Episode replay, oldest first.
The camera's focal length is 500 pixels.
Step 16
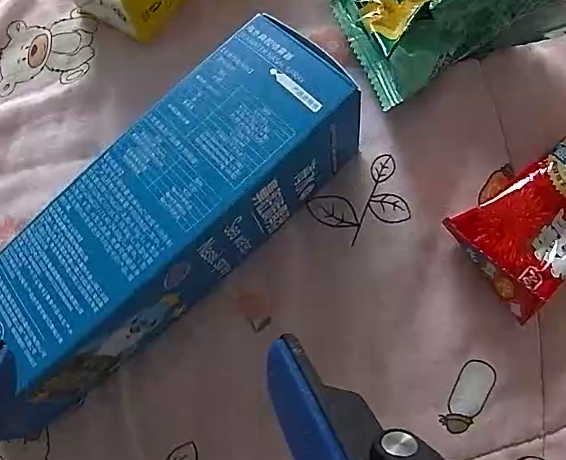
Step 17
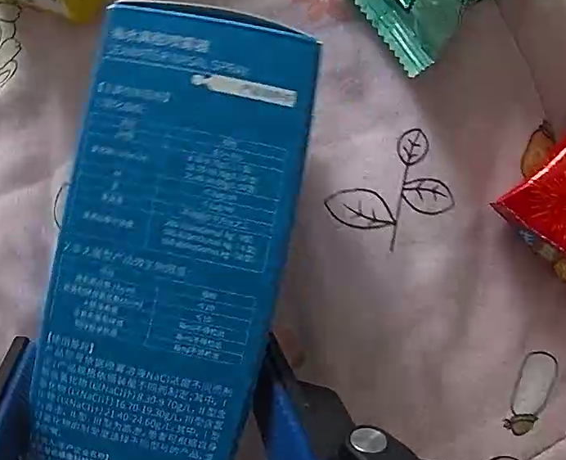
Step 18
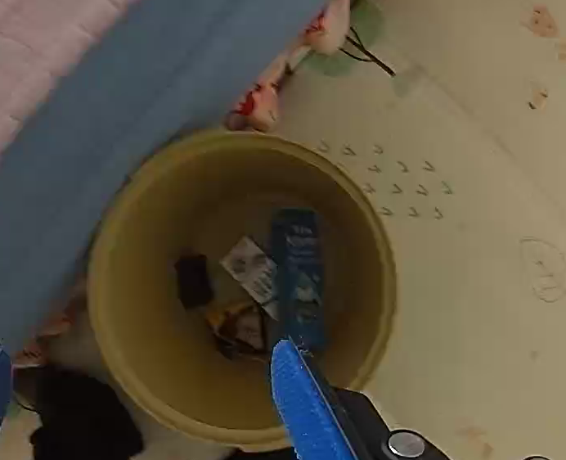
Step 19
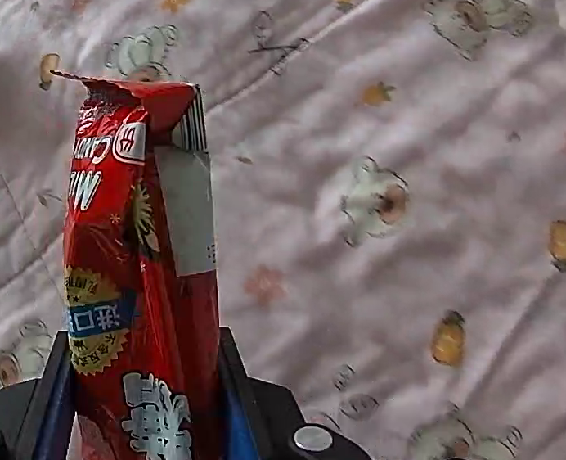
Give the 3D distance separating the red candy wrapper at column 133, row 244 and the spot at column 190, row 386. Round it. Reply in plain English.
It's about 0.03 m.
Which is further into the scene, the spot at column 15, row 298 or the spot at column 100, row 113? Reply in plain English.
The spot at column 15, row 298 is the more distant one.
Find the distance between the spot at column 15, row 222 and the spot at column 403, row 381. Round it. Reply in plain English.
About 0.22 m, straight-line.
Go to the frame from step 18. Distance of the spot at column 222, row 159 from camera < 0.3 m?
No
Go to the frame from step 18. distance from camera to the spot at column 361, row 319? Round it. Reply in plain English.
Close to 0.54 m.
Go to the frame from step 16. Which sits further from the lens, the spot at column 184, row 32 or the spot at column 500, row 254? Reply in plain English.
The spot at column 184, row 32 is farther.
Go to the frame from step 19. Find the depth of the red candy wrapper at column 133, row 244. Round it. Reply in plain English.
0.09 m from the camera.
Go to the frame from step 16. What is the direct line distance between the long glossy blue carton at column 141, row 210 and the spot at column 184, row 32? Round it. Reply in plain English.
The distance is about 0.10 m.
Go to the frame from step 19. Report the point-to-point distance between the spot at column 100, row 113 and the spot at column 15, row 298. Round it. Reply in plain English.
Around 0.19 m, point to point.
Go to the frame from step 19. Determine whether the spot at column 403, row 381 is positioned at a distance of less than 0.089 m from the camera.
No
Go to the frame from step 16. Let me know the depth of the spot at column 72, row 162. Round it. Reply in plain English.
The camera is 0.20 m from the spot at column 72, row 162.
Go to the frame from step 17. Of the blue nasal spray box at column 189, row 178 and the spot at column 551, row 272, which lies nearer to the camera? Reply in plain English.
The blue nasal spray box at column 189, row 178 is nearer.
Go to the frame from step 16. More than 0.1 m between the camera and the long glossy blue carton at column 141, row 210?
Yes
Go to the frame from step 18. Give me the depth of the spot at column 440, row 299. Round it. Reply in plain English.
I'd say 0.68 m.
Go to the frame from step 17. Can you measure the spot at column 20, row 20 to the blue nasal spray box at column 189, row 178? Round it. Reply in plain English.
0.11 m
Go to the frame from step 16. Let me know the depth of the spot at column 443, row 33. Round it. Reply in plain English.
The camera is 0.18 m from the spot at column 443, row 33.
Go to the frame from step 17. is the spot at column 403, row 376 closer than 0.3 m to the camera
Yes
